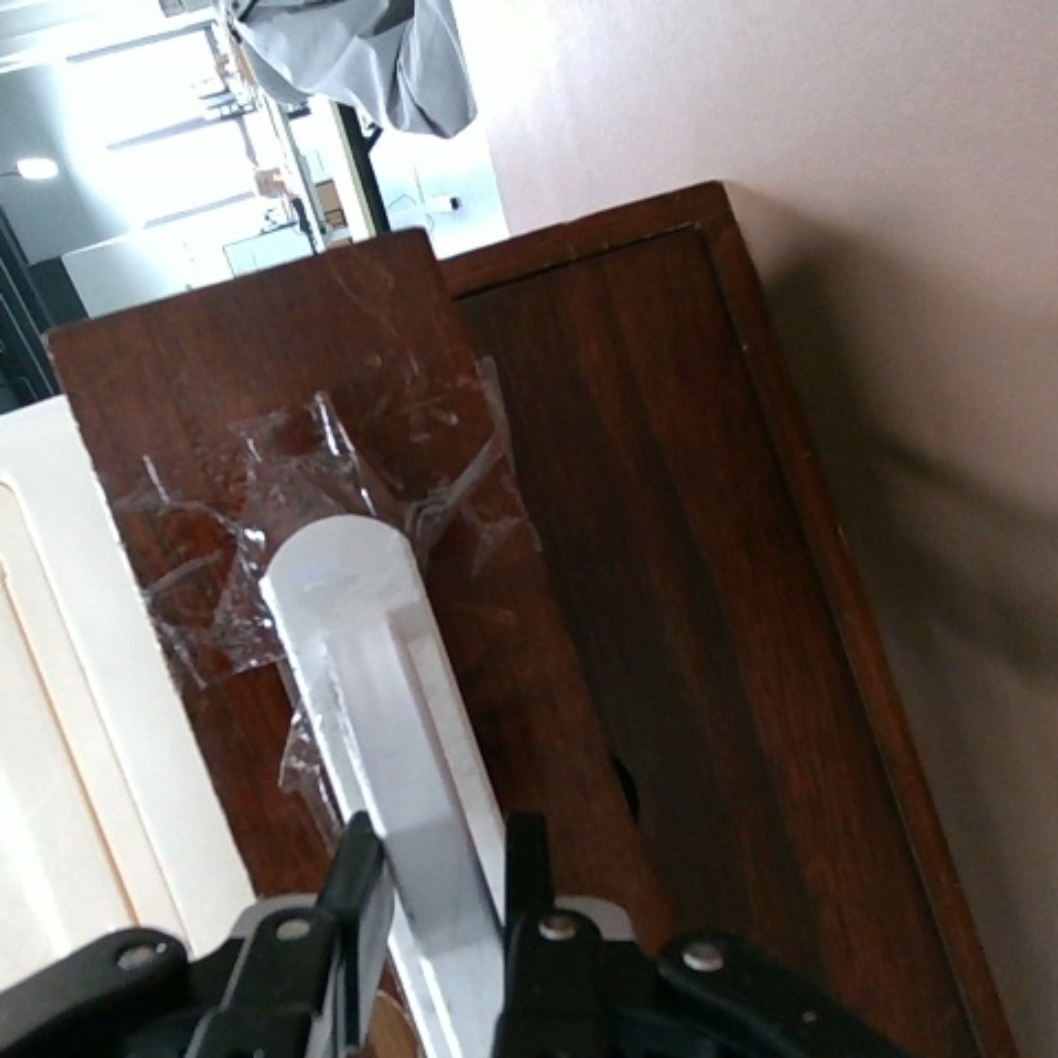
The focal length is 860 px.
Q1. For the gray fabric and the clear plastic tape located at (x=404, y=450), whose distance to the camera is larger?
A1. The gray fabric

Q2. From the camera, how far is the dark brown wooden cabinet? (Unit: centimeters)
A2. 28.2 cm

